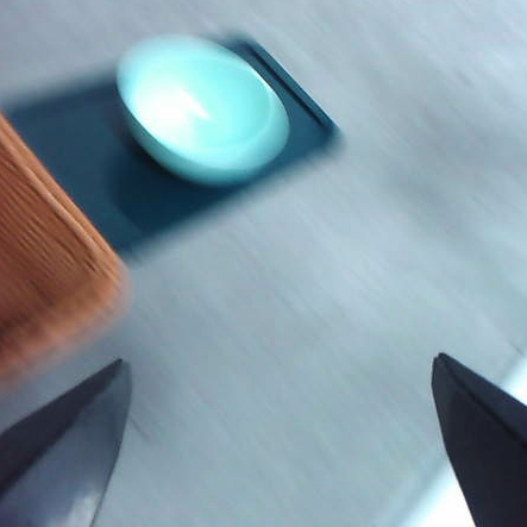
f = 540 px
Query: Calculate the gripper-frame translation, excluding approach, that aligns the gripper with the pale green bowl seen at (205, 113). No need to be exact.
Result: 70 millimetres left and 10 millimetres up
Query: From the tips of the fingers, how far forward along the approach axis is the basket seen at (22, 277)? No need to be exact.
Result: 211 millimetres
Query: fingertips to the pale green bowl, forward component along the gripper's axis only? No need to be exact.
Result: 382 millimetres
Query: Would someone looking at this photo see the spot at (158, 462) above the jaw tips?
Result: No
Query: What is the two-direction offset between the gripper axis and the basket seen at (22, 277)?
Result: 168 millimetres left and 71 millimetres down
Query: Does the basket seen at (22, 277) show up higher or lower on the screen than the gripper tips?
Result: Higher
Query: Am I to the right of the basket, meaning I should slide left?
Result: Yes
